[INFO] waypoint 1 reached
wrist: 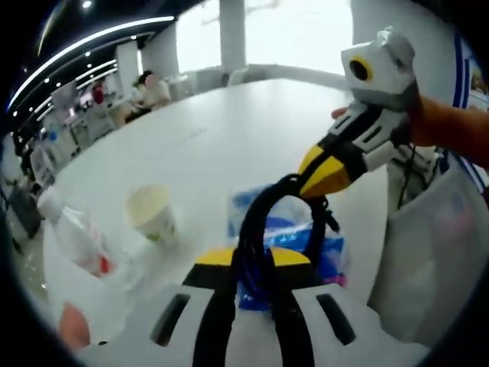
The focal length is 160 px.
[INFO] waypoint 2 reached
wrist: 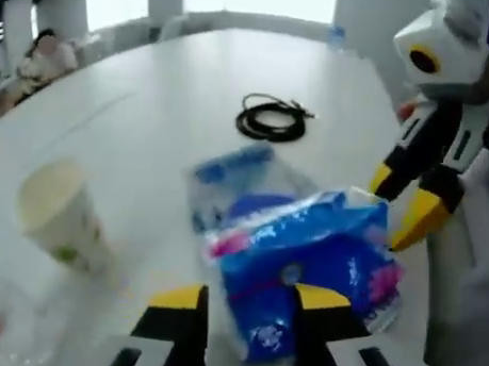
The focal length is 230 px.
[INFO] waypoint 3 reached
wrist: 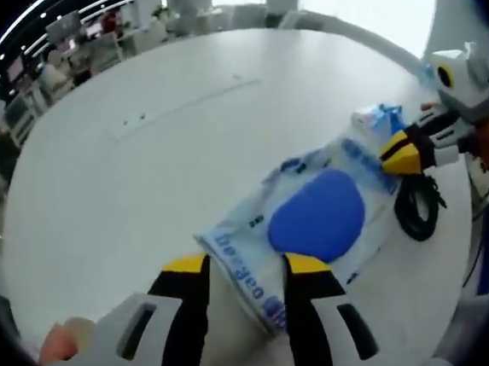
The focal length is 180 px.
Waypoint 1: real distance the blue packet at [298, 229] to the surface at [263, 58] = 281.4cm.
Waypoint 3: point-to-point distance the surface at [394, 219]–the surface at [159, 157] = 30.0cm.
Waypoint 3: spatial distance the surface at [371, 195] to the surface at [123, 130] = 35.9cm.
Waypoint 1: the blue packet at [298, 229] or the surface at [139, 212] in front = The surface at [139, 212].
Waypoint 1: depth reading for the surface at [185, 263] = 19.5cm.
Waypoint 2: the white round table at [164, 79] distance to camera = 49.5cm.
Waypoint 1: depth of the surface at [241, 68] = 244.3cm.
